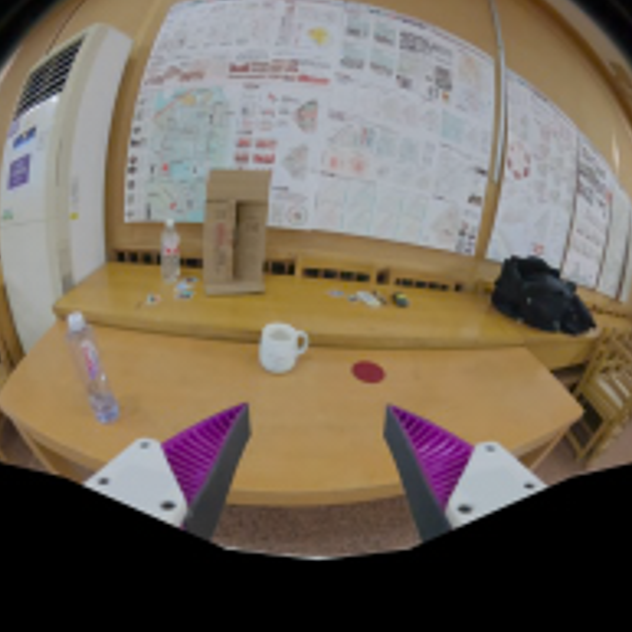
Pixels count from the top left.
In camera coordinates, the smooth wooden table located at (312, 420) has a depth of 22.5 inches.
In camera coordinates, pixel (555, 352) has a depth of 41.9 inches.
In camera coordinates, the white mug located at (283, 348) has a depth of 25.8 inches.
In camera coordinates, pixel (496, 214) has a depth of 46.4 inches.
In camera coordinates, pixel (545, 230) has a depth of 49.9 inches.
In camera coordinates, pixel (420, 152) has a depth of 40.3 inches.
